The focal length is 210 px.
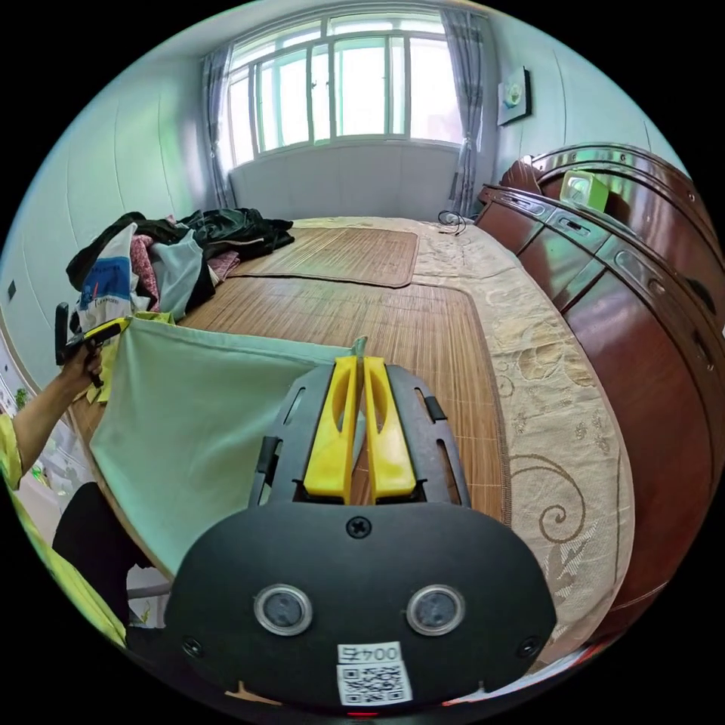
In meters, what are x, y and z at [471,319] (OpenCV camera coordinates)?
(0.283, -0.128, 0.493)

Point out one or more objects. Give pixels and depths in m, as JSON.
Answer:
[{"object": "bed", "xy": [423, 332], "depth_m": 0.463}]

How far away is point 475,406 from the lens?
334 mm

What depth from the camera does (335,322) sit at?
19.31 inches

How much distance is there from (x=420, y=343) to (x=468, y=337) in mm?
122

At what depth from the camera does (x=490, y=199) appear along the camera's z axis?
0.897 m

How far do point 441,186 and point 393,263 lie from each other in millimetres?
1527

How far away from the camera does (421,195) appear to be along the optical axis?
1.494m

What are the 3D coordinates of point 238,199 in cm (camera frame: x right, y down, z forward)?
(-143.6, -196.1, 172.6)

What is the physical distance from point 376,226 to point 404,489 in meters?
1.323

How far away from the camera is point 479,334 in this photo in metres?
0.454

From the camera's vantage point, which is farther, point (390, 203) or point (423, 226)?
point (390, 203)

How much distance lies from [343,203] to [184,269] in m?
1.785

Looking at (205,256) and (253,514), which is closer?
(253,514)

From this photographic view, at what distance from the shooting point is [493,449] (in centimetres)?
28.0

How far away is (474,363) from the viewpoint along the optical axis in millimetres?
398

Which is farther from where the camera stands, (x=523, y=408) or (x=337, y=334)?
(x=337, y=334)

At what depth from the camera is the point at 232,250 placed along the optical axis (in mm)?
745
